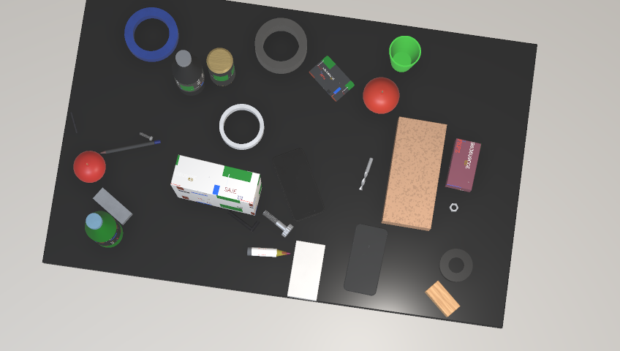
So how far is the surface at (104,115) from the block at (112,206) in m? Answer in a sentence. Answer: The estimated distance from the block at (112,206) to the surface at (104,115) is 0.20 m.
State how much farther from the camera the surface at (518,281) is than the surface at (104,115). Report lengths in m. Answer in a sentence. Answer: Along the viewing axis, the surface at (518,281) lies beyond the surface at (104,115) by 0.61 m.
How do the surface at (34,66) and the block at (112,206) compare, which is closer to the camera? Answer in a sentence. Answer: Weighing the surface at (34,66) against the block at (112,206) for camera distance, the nearer is the block at (112,206).
